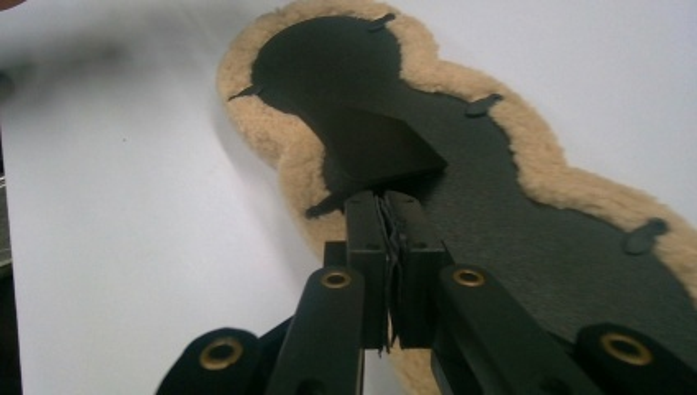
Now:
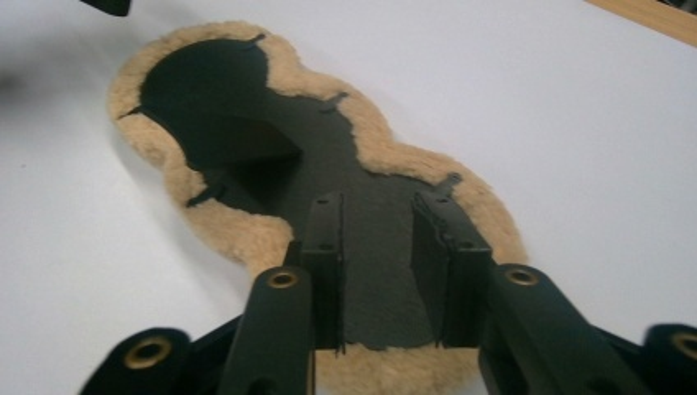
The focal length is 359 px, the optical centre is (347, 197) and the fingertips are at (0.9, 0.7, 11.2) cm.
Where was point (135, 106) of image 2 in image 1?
[247, 86]
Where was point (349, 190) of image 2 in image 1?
[510, 221]
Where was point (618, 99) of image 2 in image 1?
out of view
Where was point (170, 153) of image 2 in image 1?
[287, 148]
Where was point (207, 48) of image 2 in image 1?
[328, 26]
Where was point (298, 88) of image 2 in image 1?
[439, 83]
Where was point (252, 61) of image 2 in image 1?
[381, 45]
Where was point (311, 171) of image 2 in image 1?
[459, 192]
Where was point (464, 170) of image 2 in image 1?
[673, 216]
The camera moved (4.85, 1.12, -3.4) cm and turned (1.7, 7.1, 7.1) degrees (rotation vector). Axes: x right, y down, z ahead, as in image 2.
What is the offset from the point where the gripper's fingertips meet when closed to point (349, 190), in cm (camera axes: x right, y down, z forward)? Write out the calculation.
Same point in image 1: (510, 221)
Lens distortion: small
With the camera's turn undone = (510, 221) rotated by (-1.7, -7.1, -7.1) degrees = (462, 214)
Parallax in x = 462 − 349 = 113 px
Pixels from centre = 462 − 347 = 115 px
Depth = (focal length × move right − pixels from centre × move ahead) / parallax = (359 × 4.85 − 115 × (-3.4)) / 113 = (1741.15 − (-391)) / 113 = 2132.15 / 113 = 18.9 cm
Right of the camera = (x − centre x) × depth / focal length = (349 − 347) × 18.9 / 359 = 0.1 cm
Down from the camera = (y − centre y) × depth / focal length = (190 − 197) × 18.9 / 359 = -0.4 cm
Offset = (right, down, depth) − fingertips = (0.1, -0.4, 18.9) − (0.9, 0.7, 11.2) = (-0.8, -1.1, 7.7) cm
Is that point where the fingertips would close? no
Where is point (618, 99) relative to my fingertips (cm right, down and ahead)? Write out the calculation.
Same point in image 1: out of view, so can't triangulate
Depth by eye ≈ 25.6 cm
Right of the camera ≈ 19.6 cm
Down from the camera ≈ -7.0 cm
Offset = (right, down, depth) − fingertips = (19.6, -7.0, 25.6) − (0.9, 0.7, 11.2) = (18.7, -7.7, 14.4) cm
Is that point where the fingertips would close? no
